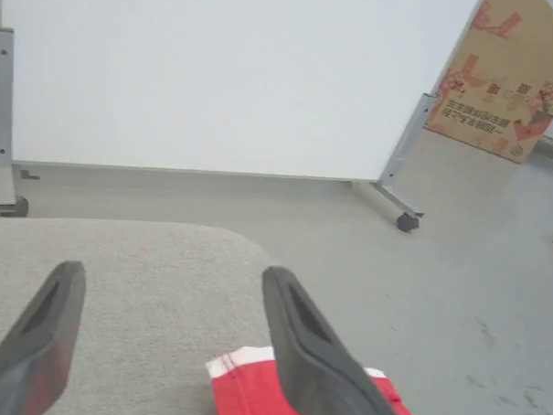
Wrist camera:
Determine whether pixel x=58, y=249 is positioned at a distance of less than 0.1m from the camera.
Nope.
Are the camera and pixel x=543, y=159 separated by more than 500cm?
Nope.
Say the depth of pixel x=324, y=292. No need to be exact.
~105cm.
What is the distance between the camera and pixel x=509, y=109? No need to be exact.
~223cm.
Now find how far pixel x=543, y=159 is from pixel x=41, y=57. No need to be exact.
~239cm.
